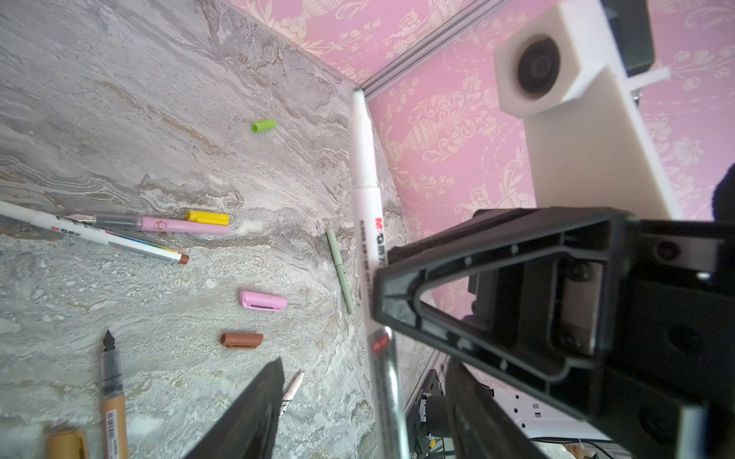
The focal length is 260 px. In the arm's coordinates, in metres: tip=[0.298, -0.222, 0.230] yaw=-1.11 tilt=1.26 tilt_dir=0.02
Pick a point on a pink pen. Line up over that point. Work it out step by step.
Pink pen: pixel (111, 222)
Where the gripper would land: (362, 374)
Error right in the picture ≈ -0.065 m
Error up in the picture ≈ 0.112 m
Picture right, in the arm's axes = (cos(yaw), sin(yaw)) = (cos(-1.11), sin(-1.11)) = (0.445, -0.896)
Picture up, in the arm's axes = (-sin(yaw), cos(yaw)) = (0.896, 0.445)
Move = error right × picture right + error up × picture up = -0.065 × (0.445, -0.896) + 0.112 × (0.896, 0.445) = (0.071, 0.108) m
Target = tip + move = (0.298, -0.222) + (0.071, 0.108) = (0.369, -0.114) m
Distance to move = √(0.071² + 0.108²) = 0.129 m
Lined up to begin with (within 0.02 m)? 0.129 ≥ 0.02, so no
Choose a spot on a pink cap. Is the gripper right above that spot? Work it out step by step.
Pink cap: pixel (253, 300)
Where the gripper would land: (362, 374)
Error right in the picture ≈ 0.074 m, ignoring height (the point only appears left of the landing spot because of the viewpoint)
Error up in the picture ≈ 0.085 m
Picture right, in the arm's axes = (cos(yaw), sin(yaw)) = (cos(-1.11), sin(-1.11)) = (0.445, -0.896)
Picture up, in the arm's axes = (-sin(yaw), cos(yaw)) = (0.896, 0.445)
Move = error right × picture right + error up × picture up = 0.074 × (0.445, -0.896) + 0.085 × (0.896, 0.445) = (0.109, -0.028) m
Target = tip + move = (0.298, -0.222) + (0.109, -0.028) = (0.407, -0.250) m
Distance to move = √(0.109² + (-0.028)²) = 0.113 m
Lined up (within 0.02 m)? 0.113 ≥ 0.02, so no
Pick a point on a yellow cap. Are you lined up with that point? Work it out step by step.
Yellow cap: pixel (203, 217)
Where the gripper would land: (362, 374)
Error right in the picture ≈ -0.004 m
Error up in the picture ≈ 0.148 m
Picture right, in the arm's axes = (cos(yaw), sin(yaw)) = (cos(-1.11), sin(-1.11)) = (0.445, -0.896)
Picture up, in the arm's axes = (-sin(yaw), cos(yaw)) = (0.896, 0.445)
Move = error right × picture right + error up × picture up = -0.004 × (0.445, -0.896) + 0.148 × (0.896, 0.445) = (0.131, 0.069) m
Target = tip + move = (0.298, -0.222) + (0.131, 0.069) = (0.429, -0.153) m
Distance to move = √(0.131² + 0.069²) = 0.148 m
Lined up (within 0.02 m)? 0.148 ≥ 0.02, so no
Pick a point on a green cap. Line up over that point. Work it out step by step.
Green cap: pixel (264, 125)
Where the gripper would land: (362, 374)
Error right in the picture ≈ 0.029 m, ignoring height (the point only appears left of the landing spot because of the viewpoint)
Error up in the picture ≈ 0.323 m
Picture right, in the arm's axes = (cos(yaw), sin(yaw)) = (cos(-1.11), sin(-1.11)) = (0.445, -0.896)
Picture up, in the arm's axes = (-sin(yaw), cos(yaw)) = (0.896, 0.445)
Move = error right × picture right + error up × picture up = 0.029 × (0.445, -0.896) + 0.323 × (0.896, 0.445) = (0.302, 0.118) m
Target = tip + move = (0.298, -0.222) + (0.302, 0.118) = (0.600, -0.104) m
Distance to move = √(0.302² + 0.118²) = 0.324 m
Lined up to begin with (within 0.02 m)? 0.324 ≥ 0.02, so no
